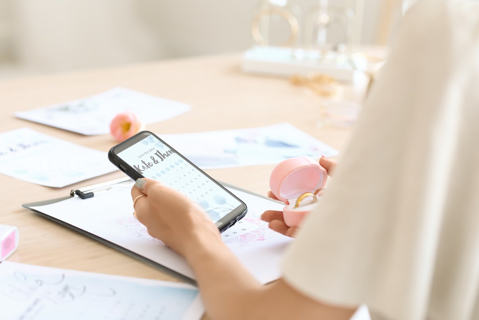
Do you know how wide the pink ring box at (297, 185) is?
56 mm.
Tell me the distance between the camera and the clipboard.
773 mm.
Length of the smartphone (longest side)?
151 mm.
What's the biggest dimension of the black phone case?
152 mm.
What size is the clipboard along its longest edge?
276 mm.
